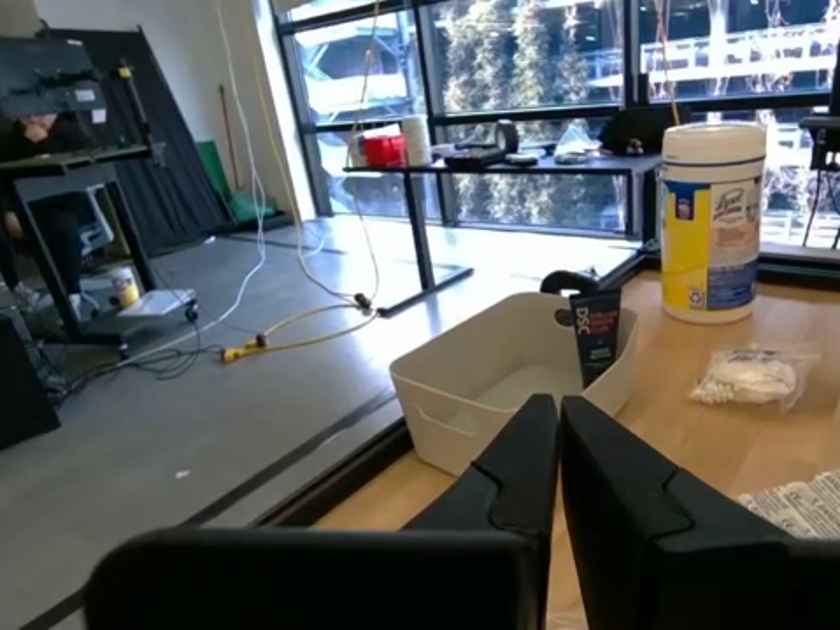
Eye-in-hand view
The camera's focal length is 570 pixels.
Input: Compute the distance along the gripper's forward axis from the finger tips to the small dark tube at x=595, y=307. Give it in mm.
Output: 367
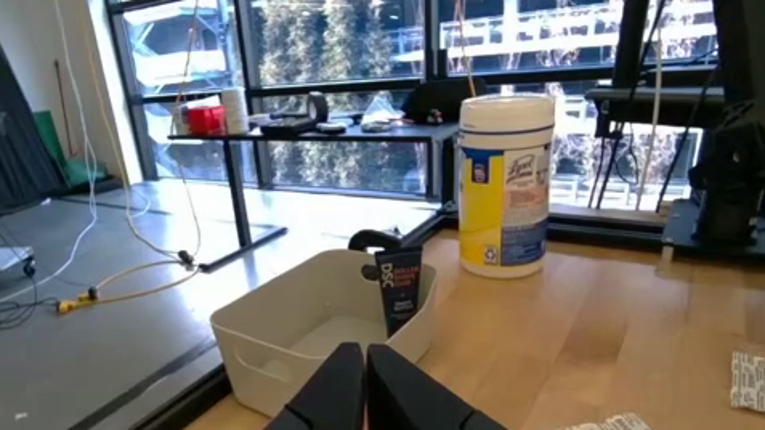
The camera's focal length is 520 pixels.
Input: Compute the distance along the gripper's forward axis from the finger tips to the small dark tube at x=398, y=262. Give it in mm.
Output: 367
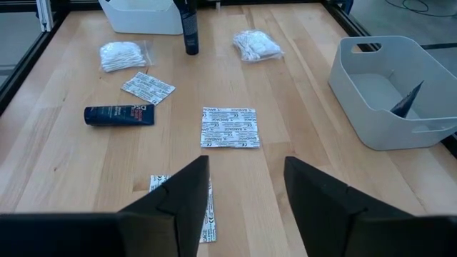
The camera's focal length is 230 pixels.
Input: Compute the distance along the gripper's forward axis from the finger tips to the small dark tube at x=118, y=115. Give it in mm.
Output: 253
